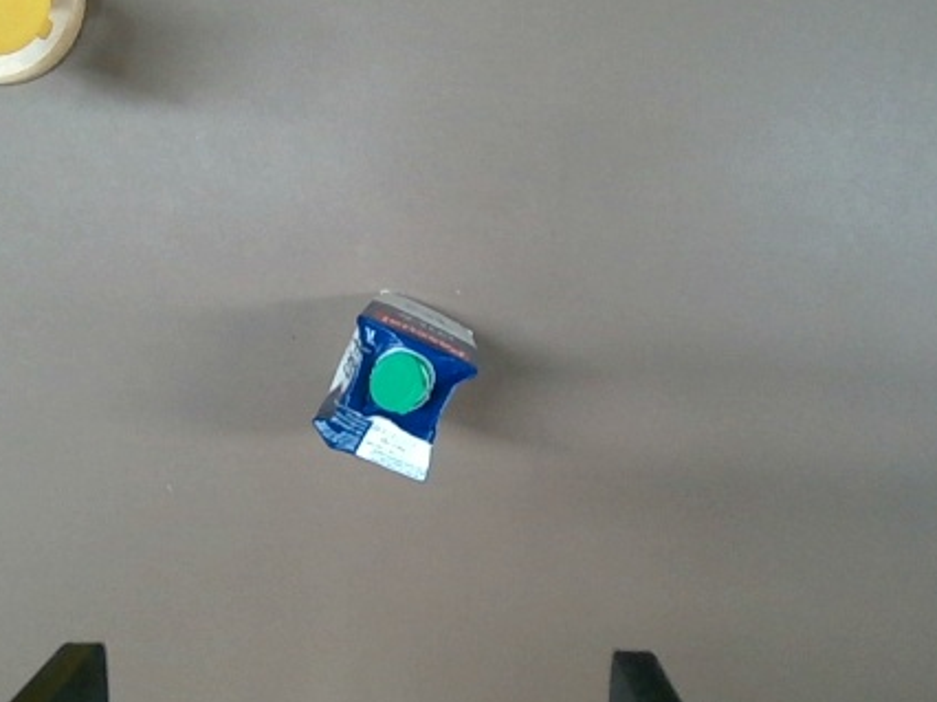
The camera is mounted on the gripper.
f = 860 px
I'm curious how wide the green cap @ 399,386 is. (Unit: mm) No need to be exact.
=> 33 millimetres.
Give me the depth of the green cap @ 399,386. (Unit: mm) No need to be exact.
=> 442 millimetres.
